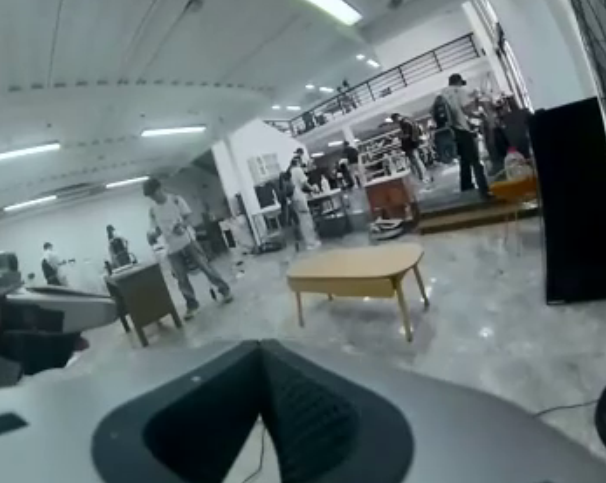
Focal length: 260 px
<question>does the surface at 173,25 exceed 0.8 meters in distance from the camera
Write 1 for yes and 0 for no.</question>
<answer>1</answer>
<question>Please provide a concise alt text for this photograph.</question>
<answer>A tilted wide-angle view of several people standing and working in a large, bright indoor space with scattered furniture.</answer>
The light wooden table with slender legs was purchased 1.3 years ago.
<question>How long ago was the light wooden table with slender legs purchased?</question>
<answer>1.3 years ago</answer>
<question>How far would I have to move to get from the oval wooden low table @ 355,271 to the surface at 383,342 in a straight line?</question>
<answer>0.47 meters</answer>
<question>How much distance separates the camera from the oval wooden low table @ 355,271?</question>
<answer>1.64 meters</answer>
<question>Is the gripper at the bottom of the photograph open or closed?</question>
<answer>The gripper appears to be closed, with its jaws meeting at the tips.</answer>
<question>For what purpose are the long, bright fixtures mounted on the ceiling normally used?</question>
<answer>Lighting the room</answer>
